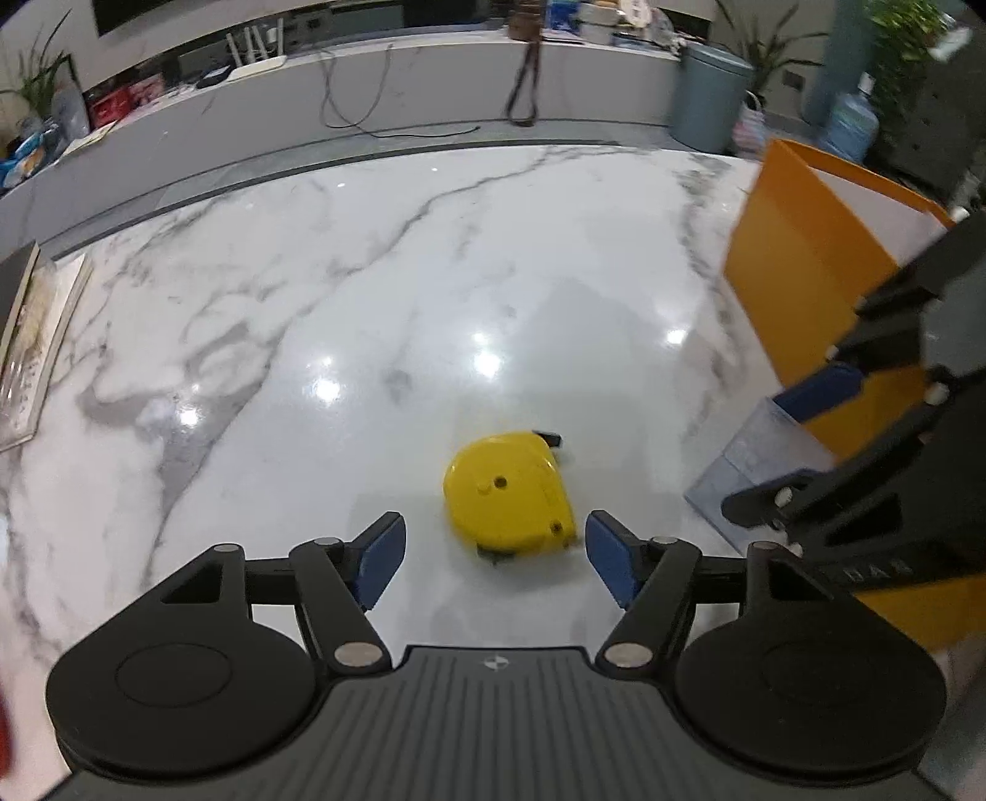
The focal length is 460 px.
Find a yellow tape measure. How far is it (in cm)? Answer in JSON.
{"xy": [509, 490], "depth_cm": 18.5}
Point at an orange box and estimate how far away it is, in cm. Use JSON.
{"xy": [802, 278], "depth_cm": 21.6}
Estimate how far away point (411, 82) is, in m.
1.19
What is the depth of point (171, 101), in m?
0.98
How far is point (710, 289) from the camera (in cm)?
29.4
